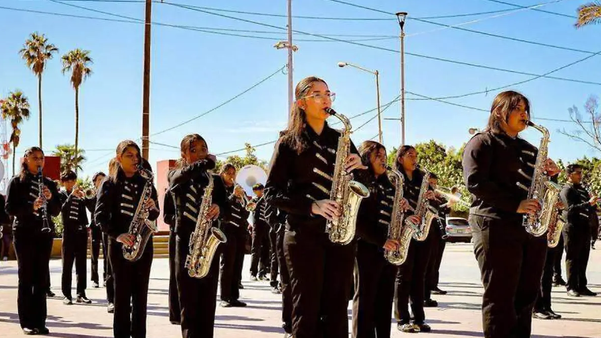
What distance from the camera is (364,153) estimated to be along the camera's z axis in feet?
26.2

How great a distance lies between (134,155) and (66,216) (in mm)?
6843

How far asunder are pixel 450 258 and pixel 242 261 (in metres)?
13.7

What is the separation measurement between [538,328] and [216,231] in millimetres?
4549

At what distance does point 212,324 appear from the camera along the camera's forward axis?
7.50 metres

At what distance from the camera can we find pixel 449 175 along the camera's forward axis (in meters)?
54.1

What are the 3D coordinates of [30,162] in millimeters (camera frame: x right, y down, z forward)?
(-3700, -87, 9863)

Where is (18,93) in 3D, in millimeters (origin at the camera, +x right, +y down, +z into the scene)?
(-24190, -6449, 61715)

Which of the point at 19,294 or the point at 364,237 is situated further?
the point at 19,294

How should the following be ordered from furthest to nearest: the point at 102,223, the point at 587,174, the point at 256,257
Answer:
the point at 587,174, the point at 256,257, the point at 102,223

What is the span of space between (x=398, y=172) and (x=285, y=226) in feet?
10.7

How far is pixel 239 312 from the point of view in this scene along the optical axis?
11.9 meters

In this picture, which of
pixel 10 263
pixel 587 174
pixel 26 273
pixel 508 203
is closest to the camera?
pixel 508 203

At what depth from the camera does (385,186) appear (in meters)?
8.01

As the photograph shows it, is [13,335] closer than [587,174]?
Yes

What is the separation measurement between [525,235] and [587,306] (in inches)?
252

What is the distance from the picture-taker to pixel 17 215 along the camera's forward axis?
9777 millimetres

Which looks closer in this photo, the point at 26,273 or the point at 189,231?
the point at 189,231

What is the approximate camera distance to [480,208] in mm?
6436

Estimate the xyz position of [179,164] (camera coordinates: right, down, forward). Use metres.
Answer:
(-1.40, -0.06, 8.33)

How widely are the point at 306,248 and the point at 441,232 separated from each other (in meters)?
7.88

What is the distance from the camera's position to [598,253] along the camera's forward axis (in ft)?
90.3

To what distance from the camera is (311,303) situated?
521 cm
